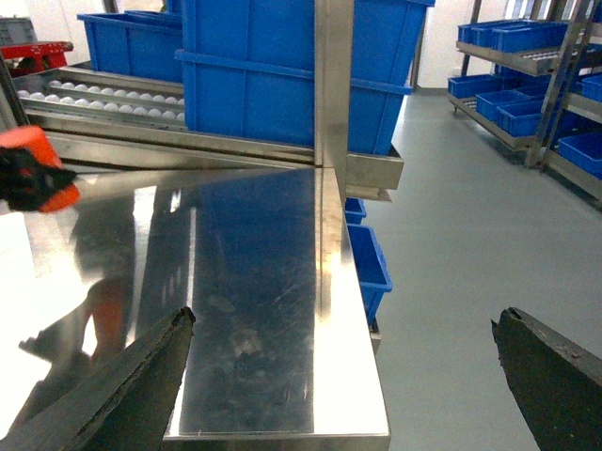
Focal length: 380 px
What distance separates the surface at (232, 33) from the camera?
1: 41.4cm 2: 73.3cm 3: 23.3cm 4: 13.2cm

2

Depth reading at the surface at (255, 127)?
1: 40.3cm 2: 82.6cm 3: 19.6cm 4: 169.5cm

2

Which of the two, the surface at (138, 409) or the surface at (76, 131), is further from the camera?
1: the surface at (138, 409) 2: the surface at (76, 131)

2

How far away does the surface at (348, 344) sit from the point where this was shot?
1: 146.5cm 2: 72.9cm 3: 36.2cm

3

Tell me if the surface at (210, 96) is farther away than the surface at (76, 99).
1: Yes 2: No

2

